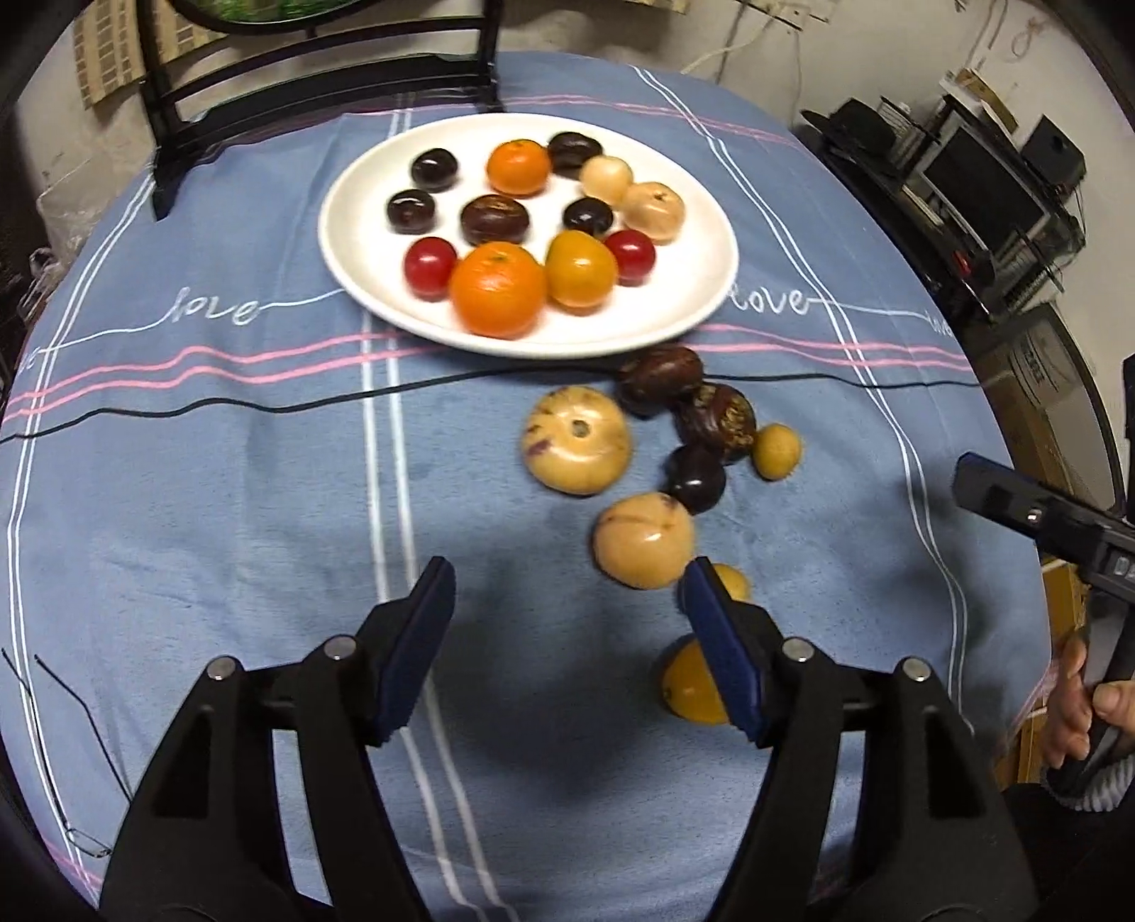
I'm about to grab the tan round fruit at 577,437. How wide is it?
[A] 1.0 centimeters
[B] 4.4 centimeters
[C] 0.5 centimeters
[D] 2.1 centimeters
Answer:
B
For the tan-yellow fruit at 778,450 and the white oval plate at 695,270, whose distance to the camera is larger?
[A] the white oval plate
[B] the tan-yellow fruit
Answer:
A
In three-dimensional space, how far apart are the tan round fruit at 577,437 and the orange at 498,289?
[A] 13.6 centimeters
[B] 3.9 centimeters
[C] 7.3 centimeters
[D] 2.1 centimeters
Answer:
C
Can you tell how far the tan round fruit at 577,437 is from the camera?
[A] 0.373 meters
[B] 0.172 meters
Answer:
B
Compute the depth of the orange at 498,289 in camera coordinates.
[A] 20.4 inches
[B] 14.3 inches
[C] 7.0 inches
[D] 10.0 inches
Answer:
C
